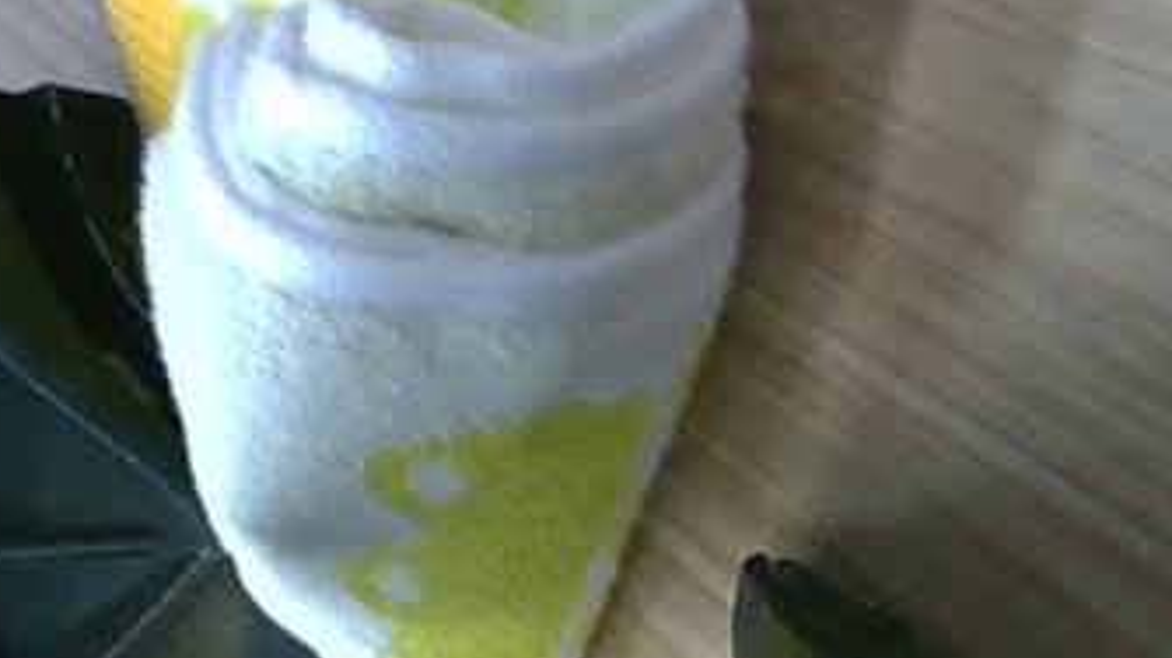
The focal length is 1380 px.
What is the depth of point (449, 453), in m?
0.14
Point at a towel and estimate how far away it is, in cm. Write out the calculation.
Location: (428, 12)
Edges: (145, 213), (739, 213)
Size in pixels = 739 - 145 = 594 px
Real size: about 5.7 cm
Depth = focal length * real size / size in pixels = 1380 * 5.7 / 594 = 13.2 cm
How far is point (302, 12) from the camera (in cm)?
12.0
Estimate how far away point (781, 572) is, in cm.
14.1
